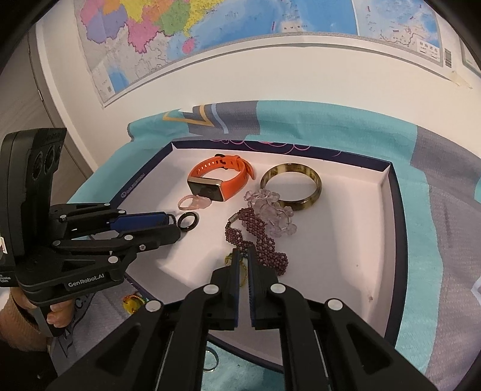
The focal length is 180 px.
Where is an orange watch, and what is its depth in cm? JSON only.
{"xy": [214, 189], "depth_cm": 17.7}
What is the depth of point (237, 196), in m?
0.188
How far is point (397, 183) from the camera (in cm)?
11.6
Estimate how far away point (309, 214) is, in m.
0.155
